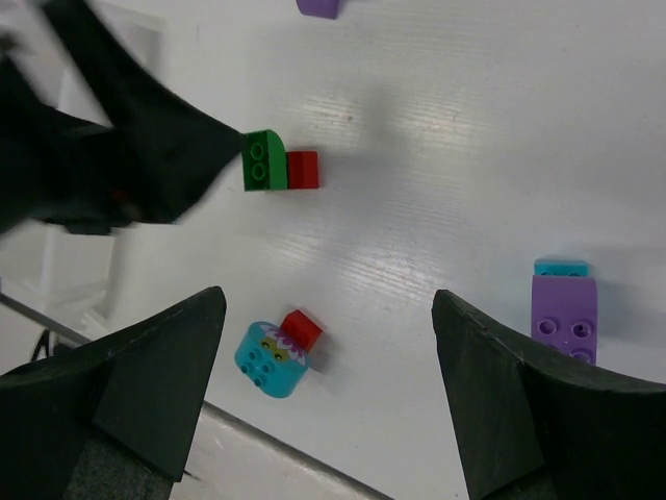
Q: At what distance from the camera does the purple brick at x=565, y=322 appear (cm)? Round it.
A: 21 centimeters
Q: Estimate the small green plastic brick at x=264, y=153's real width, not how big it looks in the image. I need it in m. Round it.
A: 0.04 meters
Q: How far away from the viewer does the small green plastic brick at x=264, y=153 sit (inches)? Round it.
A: 13 inches
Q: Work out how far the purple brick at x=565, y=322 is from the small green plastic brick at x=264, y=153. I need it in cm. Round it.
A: 24 centimeters
